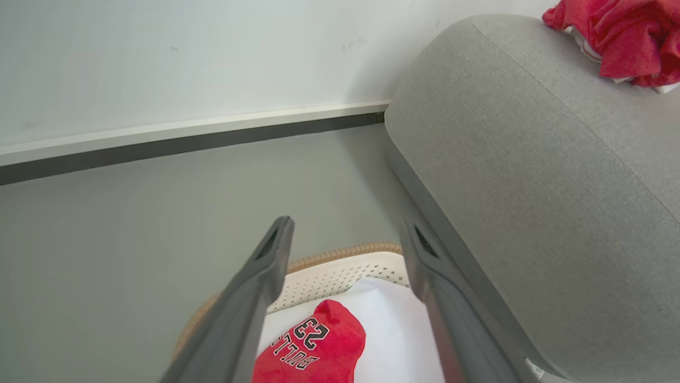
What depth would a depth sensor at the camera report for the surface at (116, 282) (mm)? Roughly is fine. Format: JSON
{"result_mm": 350}
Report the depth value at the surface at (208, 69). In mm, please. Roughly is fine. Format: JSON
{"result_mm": 395}
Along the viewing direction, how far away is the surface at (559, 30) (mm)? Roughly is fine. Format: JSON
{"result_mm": 363}
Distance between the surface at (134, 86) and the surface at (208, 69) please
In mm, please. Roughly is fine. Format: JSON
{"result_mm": 107}
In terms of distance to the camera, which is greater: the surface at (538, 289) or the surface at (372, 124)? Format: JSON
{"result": "surface at (372, 124)"}
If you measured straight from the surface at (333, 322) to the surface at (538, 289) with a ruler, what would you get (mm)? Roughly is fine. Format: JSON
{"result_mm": 280}
